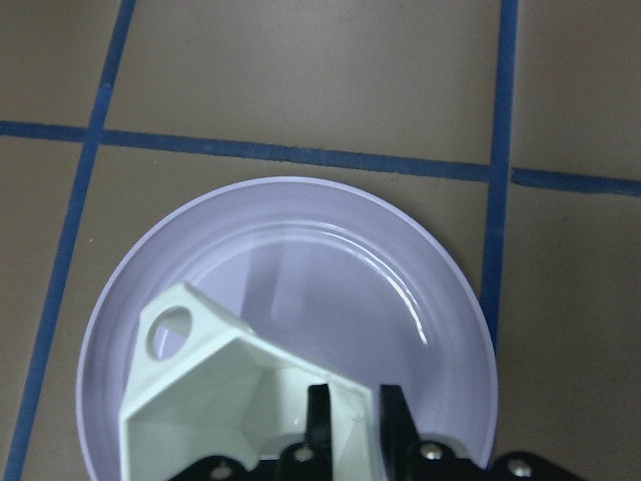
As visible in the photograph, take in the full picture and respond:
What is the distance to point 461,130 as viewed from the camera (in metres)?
0.258

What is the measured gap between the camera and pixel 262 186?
0.234m

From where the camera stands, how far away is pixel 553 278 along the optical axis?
239mm

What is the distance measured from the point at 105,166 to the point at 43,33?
10.4 cm

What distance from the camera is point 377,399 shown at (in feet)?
0.750

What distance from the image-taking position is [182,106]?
0.908 ft

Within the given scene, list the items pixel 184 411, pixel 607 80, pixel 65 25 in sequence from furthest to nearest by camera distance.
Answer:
pixel 65 25, pixel 607 80, pixel 184 411

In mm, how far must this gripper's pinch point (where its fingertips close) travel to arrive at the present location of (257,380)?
56

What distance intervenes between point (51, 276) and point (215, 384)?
5.95 inches

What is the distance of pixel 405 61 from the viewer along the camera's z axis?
0.884ft

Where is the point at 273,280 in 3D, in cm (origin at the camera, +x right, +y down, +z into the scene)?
(-2.7, 2.2, 24.7)

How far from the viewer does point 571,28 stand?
0.865 feet

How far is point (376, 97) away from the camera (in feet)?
0.876

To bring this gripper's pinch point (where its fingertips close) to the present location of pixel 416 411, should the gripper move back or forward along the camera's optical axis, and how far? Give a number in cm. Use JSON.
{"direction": "forward", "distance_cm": 6.5}

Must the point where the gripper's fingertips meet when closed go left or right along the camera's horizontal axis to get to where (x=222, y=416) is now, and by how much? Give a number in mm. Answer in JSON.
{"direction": "left", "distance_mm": 53}

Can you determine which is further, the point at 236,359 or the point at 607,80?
the point at 607,80

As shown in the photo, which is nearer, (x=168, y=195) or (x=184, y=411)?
(x=184, y=411)

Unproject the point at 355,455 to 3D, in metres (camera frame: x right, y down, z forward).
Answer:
(0.009, 0.067, 0.145)

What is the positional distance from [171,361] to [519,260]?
0.178 metres

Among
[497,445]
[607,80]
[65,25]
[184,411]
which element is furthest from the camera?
[65,25]

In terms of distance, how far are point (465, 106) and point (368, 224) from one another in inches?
3.67

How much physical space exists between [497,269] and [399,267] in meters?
0.053

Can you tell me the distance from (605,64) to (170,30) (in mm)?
256

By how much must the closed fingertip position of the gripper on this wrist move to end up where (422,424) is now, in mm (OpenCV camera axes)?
(35, 30, 62)

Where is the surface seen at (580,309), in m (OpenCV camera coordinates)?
(0.130, 0.035, 0.235)

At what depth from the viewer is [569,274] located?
0.239 meters
